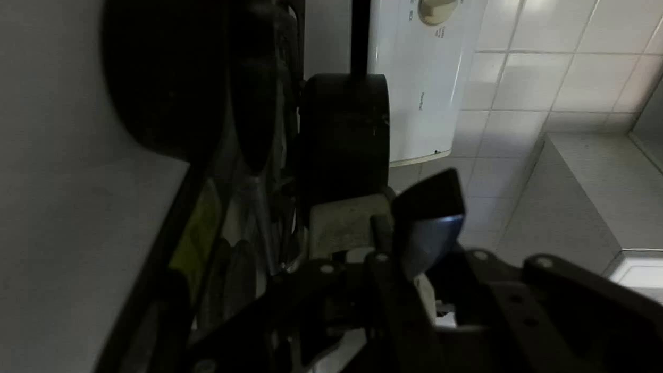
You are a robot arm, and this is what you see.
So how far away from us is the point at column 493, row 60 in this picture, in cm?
About 66 cm from the camera.

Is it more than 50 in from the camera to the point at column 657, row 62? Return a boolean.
false

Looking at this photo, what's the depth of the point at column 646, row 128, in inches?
Maybe 27 in.

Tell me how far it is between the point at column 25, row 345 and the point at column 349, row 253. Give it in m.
Best guess: 0.14 m.

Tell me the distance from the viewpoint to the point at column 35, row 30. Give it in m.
It's about 0.09 m away.

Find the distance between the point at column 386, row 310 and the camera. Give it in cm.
It's roughly 9 cm from the lens.

